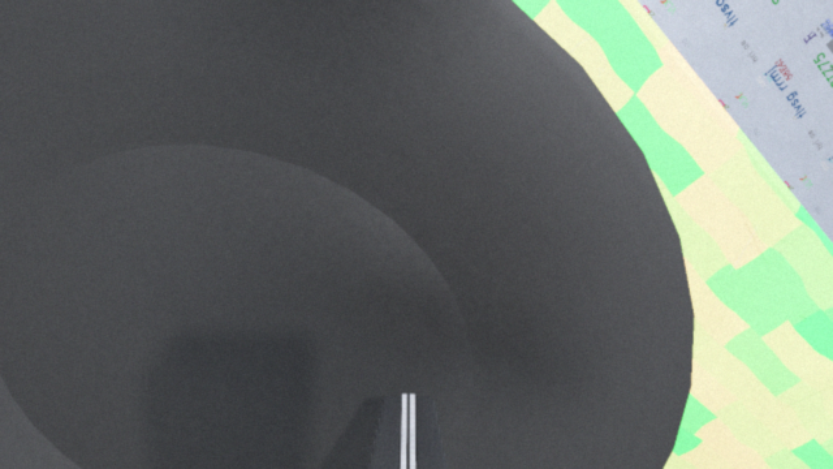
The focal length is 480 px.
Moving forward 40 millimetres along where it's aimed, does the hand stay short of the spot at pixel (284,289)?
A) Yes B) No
B)
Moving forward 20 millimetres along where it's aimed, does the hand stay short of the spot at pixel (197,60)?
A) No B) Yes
A)
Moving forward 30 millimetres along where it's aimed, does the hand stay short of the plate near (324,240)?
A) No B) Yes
A)
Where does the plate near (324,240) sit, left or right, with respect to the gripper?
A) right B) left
B)
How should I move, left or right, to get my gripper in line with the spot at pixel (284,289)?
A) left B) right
A)
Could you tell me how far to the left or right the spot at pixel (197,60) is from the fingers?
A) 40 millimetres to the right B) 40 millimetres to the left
B)
